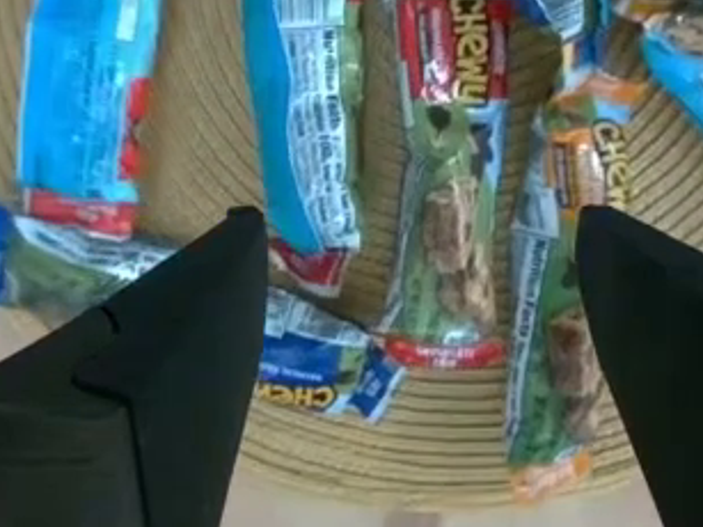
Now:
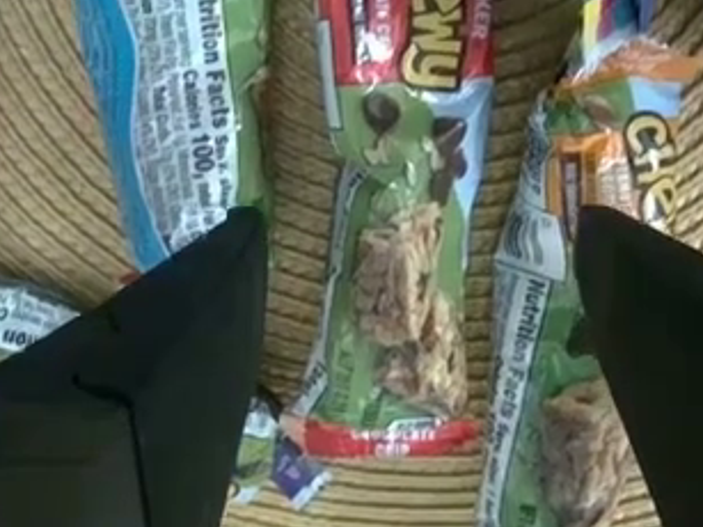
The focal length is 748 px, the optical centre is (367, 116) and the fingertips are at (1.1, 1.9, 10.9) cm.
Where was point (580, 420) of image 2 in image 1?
[572, 330]
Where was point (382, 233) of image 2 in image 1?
[442, 193]
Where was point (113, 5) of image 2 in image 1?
[277, 52]
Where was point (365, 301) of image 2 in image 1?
[430, 240]
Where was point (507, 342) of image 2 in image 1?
[522, 283]
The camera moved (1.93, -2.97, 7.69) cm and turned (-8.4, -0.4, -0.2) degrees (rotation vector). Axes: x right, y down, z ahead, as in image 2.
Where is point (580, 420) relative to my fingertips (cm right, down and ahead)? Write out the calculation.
Match in image 1: (572, 330)
Lens distortion: small
With the camera's turn undone = (572, 330) rotated by (8.4, 0.4, 0.2) degrees = (571, 216)
Parallax in y = 216 - 420 = -204 px
Pixels from centre = 216 - 116 = 100 px
Depth = (focal length × move down - pixels from centre × move ahead) / parallax = (748 × (-2.97) - 100 × 7.69) / (-204) = (-2221.56 - 769) / (-204) = -2990.56 / (-204) = 14.7 cm
Right of the camera = (x - centre x) × depth / focal length = (580 - 367) × 14.7 / 748 = 4.2 cm
Down from the camera = (y - centre y) × depth / focal length = (420 - 116) × 14.7 / 748 = 6.0 cm
From the fingertips = (right, down, depth) - fingertips = (4.2, 6.0, 14.7) - (1.1, 1.9, 10.9) = (3.1, 4.1, 3.8) cm
Would closing now pinch that exact spot? no
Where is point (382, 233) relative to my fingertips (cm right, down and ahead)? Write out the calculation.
Match in image 1: (442, 193)
Lens distortion: small
With the camera's turn undone = (442, 193) rotated by (8.4, 0.4, 0.2) degrees = (447, 83)
Parallax in y = 83 - 233 = -150 px
Pixels from centre = 83 - 116 = -33 px
Depth = (focal length × move down - pixels from centre × move ahead) / parallax = (748 × (-2.97) - (-33) × 7.69) / (-150) = (-2221.56 - (-253.77)) / (-150) = -1967.79 / (-150) = 13.1 cm
Right of the camera = (x - centre x) × depth / focal length = (382 - 367) × 13.1 / 748 = 0.3 cm
Down from the camera = (y - centre y) × depth / focal length = (233 - 116) × 13.1 / 748 = 2.0 cm
From the fingertips = (right, down, depth) - fingertips = (0.3, 2.0, 13.1) - (1.1, 1.9, 10.9) = (-0.8, 0.1, 2.2) cm
Would closing now pinch that exact spot? no
